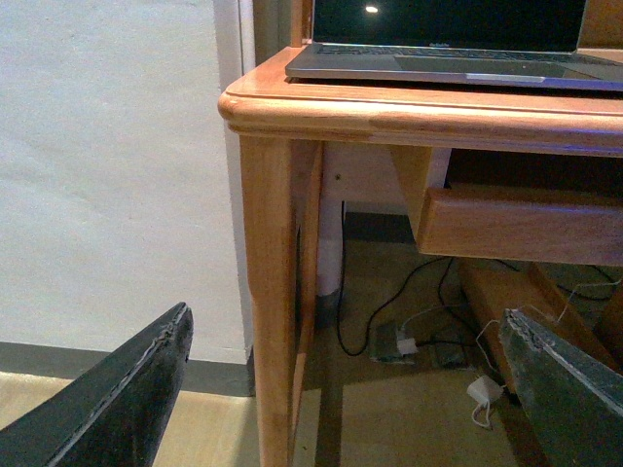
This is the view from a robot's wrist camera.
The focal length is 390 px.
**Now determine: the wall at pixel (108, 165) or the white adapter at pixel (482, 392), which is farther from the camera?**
the white adapter

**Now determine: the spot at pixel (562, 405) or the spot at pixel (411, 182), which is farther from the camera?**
the spot at pixel (411, 182)

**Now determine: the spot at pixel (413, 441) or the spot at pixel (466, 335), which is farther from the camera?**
the spot at pixel (466, 335)

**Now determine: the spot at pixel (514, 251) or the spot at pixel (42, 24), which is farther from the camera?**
the spot at pixel (42, 24)

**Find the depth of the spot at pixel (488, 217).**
approximately 263 mm

